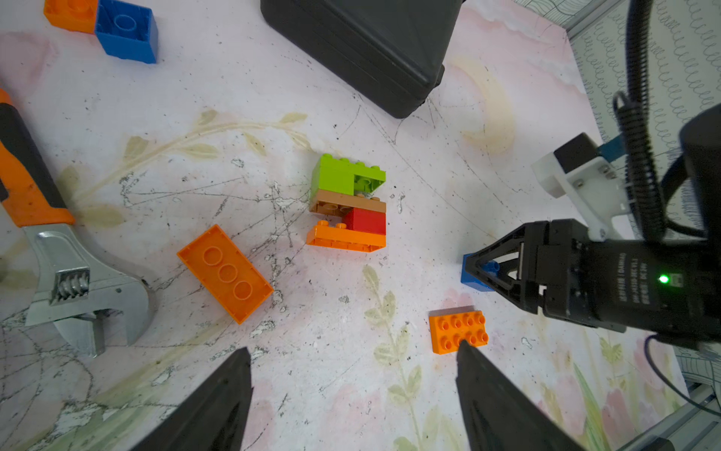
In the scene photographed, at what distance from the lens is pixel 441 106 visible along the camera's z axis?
341 mm

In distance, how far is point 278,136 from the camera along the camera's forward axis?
23.8 cm

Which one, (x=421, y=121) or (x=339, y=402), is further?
(x=421, y=121)

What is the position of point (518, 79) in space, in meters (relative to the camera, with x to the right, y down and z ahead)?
(0.285, -0.228, 0.440)

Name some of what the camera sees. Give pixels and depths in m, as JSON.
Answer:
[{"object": "small blue brick", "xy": [467, 277], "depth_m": 0.276}, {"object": "orange-handled wrench", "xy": [78, 281], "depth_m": 0.152}, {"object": "loose orange brick", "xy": [456, 331], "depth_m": 0.251}, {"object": "upside-down orange brick", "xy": [225, 273], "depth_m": 0.184}]

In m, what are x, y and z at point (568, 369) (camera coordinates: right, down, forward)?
(0.266, 0.175, 0.314)

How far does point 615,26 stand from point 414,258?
0.732 meters

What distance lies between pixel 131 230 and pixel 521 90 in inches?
21.86

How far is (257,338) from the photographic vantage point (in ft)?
0.632

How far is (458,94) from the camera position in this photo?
1.188 ft

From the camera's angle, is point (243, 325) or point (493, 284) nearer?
point (243, 325)

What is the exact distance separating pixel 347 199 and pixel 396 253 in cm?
8.0

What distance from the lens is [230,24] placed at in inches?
9.72

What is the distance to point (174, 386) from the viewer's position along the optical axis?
0.166 m

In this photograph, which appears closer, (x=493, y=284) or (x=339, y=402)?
(x=339, y=402)

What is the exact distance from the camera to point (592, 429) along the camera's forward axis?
306 millimetres

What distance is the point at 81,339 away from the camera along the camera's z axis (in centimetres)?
14.7

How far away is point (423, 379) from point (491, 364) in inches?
7.24
